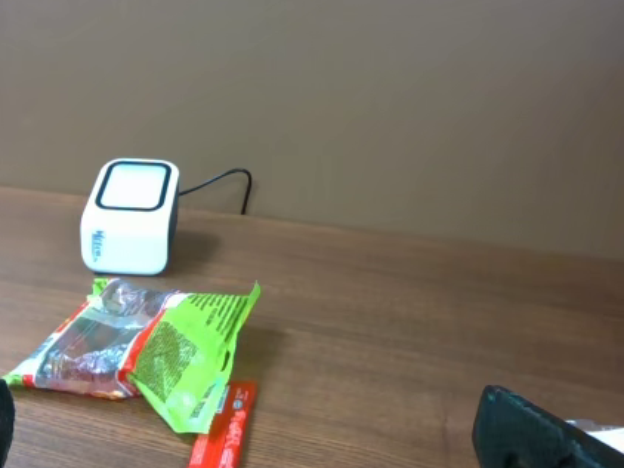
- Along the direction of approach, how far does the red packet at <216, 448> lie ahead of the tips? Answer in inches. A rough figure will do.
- 6 inches
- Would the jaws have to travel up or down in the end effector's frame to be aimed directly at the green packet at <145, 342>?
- down
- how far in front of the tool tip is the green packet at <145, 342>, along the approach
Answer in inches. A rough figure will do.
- 8 inches
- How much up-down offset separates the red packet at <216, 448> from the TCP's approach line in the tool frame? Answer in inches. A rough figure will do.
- down: 7 inches
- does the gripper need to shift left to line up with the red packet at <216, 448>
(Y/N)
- Y
